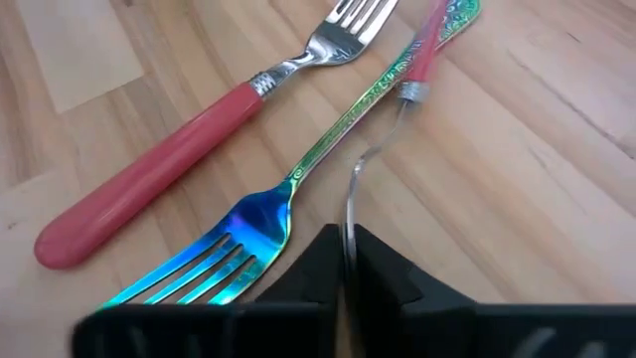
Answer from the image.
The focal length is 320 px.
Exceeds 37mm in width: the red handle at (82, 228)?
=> Nope.
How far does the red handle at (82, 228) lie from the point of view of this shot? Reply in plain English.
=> It's 112mm away.
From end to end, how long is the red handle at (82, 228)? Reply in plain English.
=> close to 98mm
